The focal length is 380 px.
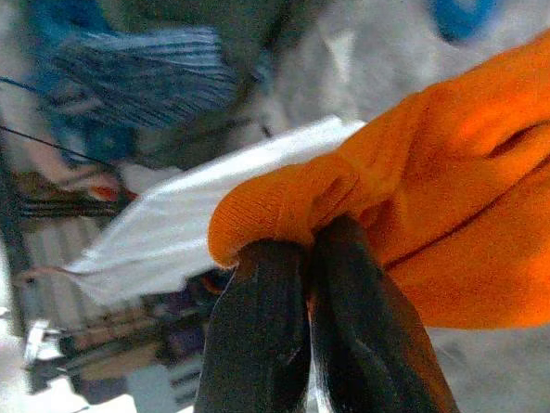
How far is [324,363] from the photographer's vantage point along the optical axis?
6.6 cm

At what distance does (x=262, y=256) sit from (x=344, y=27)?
0.99 m

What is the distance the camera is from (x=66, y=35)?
90.2 cm

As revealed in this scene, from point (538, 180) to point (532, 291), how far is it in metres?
0.03

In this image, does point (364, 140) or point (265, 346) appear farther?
point (364, 140)

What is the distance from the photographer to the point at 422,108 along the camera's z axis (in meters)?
0.10

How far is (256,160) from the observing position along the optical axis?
650 millimetres

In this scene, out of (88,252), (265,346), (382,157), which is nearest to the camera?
(265,346)

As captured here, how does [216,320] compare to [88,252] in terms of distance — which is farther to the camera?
[88,252]

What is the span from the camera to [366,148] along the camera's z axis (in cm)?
9.5

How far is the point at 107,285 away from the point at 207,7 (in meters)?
0.71

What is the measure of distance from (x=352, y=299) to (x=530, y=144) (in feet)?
0.27

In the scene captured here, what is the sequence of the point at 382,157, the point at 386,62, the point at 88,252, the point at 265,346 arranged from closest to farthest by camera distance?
the point at 265,346, the point at 382,157, the point at 88,252, the point at 386,62

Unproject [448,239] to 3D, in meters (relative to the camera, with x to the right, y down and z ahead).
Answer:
(0.048, 0.009, 0.104)

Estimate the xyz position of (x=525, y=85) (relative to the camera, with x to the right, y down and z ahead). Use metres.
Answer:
(0.073, -0.035, 0.108)

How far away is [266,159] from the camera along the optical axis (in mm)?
658

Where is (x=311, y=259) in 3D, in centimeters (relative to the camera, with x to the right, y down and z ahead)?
(0.8, 1.1, 7.8)

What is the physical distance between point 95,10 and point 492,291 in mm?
1131

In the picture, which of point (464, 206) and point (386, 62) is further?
point (386, 62)

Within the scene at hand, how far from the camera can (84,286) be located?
669mm

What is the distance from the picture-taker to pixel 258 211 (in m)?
0.07

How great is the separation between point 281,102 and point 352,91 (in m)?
0.32

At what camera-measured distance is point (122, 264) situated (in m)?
0.66
